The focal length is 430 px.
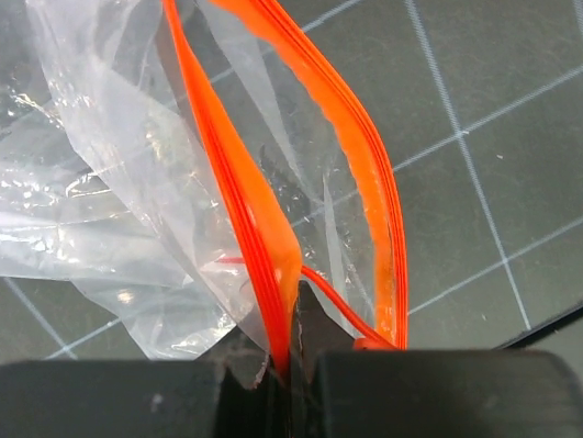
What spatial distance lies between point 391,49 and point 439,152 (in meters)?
0.077

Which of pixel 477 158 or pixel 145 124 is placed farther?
pixel 477 158

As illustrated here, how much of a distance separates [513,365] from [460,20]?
29.6cm

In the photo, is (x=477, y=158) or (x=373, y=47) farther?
(x=477, y=158)

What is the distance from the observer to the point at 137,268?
0.982ft

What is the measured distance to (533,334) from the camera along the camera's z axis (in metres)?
0.353

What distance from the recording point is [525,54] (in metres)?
0.289

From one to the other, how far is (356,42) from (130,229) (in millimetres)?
192

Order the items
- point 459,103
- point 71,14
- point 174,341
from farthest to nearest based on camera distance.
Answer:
point 174,341 > point 459,103 > point 71,14

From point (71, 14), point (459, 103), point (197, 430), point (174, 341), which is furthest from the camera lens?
point (174, 341)

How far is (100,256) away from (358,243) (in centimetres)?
18.2

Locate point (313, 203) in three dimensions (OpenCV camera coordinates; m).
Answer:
(0.016, -0.011, 0.308)

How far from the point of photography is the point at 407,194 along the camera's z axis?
30.7cm

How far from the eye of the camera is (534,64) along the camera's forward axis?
0.957 ft

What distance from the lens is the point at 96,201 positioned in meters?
0.287

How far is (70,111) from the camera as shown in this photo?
0.901 feet

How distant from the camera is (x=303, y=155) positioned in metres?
0.298

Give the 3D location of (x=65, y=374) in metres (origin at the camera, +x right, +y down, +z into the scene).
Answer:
(-0.019, 0.013, 0.036)

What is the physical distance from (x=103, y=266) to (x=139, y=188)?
6.6 cm

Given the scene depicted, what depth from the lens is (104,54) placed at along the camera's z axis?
271 mm

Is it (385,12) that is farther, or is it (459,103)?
(459,103)

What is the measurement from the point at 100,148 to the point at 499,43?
270mm

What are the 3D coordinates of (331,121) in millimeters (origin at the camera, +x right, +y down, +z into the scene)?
(27, -66, 294)
